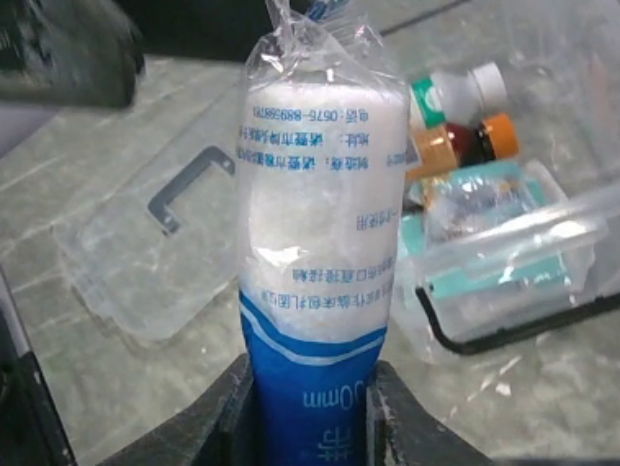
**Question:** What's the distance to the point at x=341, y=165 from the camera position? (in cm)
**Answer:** 11.1 centimetres.

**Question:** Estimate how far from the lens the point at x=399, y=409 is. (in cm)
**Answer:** 10.3 centimetres.

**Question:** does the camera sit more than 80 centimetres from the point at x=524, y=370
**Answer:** No.

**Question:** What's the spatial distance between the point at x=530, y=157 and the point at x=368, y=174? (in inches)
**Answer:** 13.9 inches.

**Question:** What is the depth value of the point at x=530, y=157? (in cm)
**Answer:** 43.4 centimetres.

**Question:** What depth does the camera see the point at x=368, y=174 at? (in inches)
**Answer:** 4.5 inches.

